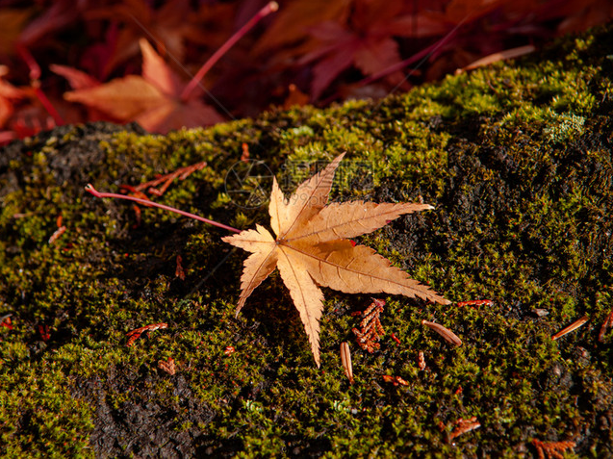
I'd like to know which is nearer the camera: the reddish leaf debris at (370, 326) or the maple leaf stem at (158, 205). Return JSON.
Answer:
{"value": "reddish leaf debris"}
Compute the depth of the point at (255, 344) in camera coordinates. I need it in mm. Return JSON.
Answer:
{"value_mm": 134}
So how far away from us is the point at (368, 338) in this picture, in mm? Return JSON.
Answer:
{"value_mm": 130}
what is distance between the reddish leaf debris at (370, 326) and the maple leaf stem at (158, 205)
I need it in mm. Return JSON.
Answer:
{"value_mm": 66}
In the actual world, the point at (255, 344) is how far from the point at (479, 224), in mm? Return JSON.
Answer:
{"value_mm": 62}
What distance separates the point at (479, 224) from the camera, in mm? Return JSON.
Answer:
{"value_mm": 139}
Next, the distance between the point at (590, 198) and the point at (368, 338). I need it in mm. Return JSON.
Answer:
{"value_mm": 64}
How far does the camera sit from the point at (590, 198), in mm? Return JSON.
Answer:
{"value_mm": 137}
